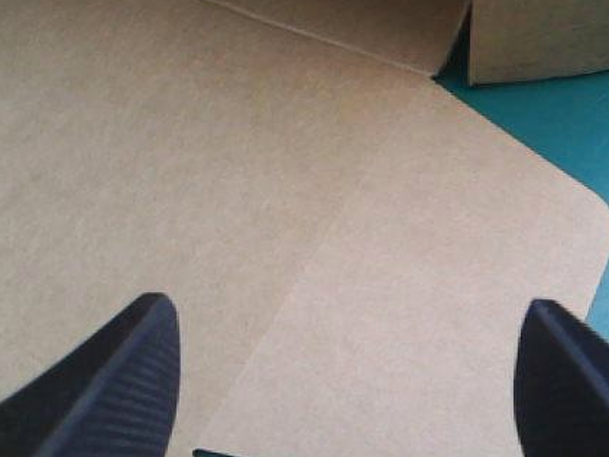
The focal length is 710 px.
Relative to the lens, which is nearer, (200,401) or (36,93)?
(200,401)

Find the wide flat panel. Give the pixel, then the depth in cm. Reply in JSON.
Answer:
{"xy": [167, 119], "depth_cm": 32.4}

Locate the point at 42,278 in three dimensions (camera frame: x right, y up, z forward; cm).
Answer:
(-10.3, -1.9, 29.3)

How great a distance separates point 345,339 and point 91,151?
0.470ft

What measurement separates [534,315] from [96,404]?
0.213 feet

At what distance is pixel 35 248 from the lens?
0.985 feet

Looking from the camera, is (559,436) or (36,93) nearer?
(559,436)

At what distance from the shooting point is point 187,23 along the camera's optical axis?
1.155 feet

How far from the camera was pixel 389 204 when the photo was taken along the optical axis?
28.8 centimetres

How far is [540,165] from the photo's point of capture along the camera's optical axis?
0.29 metres

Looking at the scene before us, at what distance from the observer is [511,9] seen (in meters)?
0.27

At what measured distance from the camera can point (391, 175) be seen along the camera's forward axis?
0.29 metres

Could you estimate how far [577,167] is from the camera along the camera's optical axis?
0.934 feet

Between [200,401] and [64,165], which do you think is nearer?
[200,401]

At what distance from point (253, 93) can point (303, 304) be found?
107 millimetres

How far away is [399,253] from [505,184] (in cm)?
5.3

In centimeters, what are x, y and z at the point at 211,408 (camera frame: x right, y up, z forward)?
(-3.2, -6.2, 25.9)

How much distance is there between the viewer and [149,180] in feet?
1.01
